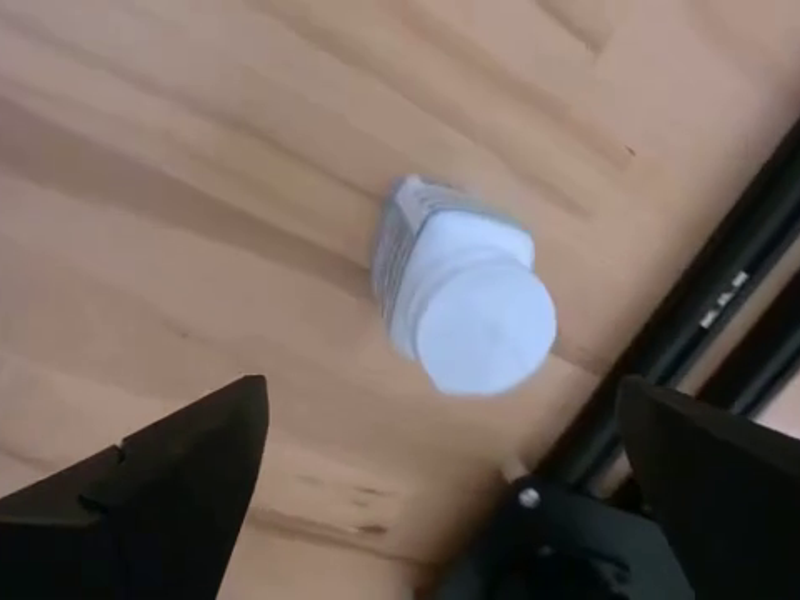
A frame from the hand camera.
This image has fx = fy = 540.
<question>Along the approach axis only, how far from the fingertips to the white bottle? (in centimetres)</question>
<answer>4.1cm</answer>
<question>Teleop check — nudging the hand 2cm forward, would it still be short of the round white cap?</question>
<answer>Yes</answer>
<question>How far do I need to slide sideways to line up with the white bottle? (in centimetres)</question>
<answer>Right: 0.8cm</answer>
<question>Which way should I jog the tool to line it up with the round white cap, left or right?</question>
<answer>Right</answer>
